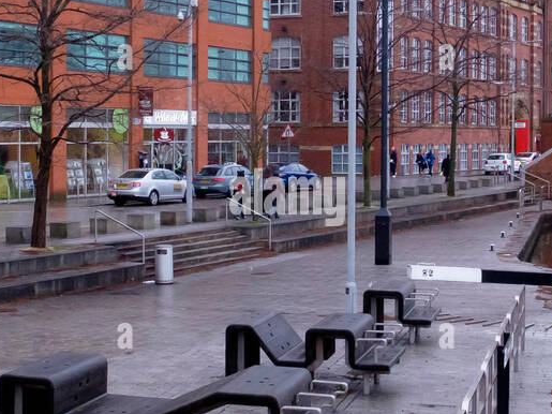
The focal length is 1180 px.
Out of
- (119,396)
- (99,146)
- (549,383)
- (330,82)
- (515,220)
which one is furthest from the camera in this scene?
(330,82)

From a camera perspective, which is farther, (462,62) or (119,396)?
(462,62)

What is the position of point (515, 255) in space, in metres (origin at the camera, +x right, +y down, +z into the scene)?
(6.19, 1.26, 30.35)

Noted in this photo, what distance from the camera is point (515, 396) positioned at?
1351cm

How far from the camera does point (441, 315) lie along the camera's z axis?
65.2 feet

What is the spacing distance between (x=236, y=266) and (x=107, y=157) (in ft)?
71.7

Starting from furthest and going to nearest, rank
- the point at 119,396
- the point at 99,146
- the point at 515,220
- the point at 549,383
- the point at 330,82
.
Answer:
the point at 330,82 → the point at 99,146 → the point at 515,220 → the point at 549,383 → the point at 119,396

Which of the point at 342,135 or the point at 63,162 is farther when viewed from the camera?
the point at 342,135

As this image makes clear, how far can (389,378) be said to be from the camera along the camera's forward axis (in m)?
14.3

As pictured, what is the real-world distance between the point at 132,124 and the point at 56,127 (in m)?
7.51

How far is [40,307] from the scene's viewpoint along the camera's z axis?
835 inches

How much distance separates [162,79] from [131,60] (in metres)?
4.08

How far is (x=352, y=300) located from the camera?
17.8m

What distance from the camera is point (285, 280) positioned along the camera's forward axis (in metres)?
25.4

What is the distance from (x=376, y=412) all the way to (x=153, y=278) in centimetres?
1387

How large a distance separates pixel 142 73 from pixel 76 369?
35.0m

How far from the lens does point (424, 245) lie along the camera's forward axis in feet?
110

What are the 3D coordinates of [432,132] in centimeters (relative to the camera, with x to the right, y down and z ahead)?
(988, -469, 7430)

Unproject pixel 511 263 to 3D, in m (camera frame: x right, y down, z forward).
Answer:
(5.67, 1.35, 28.18)

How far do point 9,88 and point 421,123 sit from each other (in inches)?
1340

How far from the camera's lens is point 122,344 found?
16.6 meters

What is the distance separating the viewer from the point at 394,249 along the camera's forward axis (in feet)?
106

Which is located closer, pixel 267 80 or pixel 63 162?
pixel 63 162
